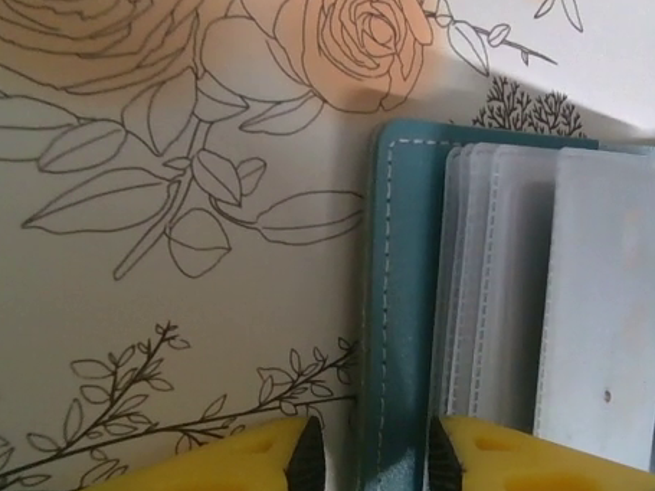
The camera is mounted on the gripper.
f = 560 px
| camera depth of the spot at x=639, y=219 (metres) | 0.097 |
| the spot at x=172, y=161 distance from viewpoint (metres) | 0.079 |
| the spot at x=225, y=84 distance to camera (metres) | 0.080 |
